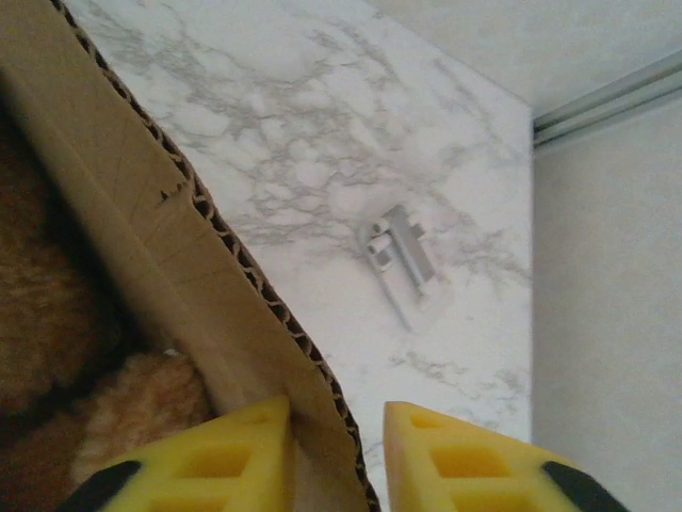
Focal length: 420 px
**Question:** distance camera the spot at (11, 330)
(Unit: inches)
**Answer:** 5.6

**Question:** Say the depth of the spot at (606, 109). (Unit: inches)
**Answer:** 19.7

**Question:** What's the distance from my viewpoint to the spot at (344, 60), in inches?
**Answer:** 15.3

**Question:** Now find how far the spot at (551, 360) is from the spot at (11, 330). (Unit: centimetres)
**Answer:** 52.8

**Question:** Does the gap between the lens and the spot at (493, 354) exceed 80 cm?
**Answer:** no

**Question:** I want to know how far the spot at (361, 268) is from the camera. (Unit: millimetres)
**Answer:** 365

